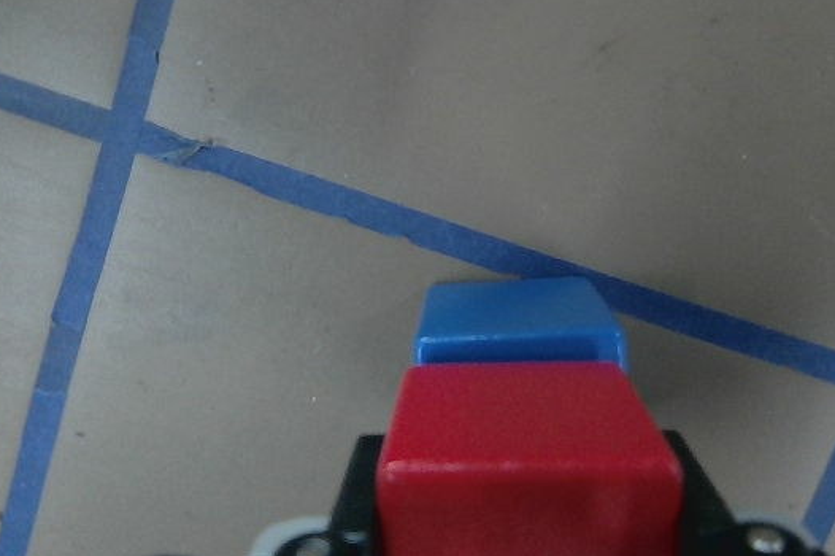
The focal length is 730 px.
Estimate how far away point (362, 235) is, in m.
0.216
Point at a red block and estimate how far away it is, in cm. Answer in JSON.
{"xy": [532, 463], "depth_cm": 11.9}
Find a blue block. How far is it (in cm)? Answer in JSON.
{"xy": [515, 323], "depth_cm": 17.8}
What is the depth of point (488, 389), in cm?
14.6
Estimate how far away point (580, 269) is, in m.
0.216
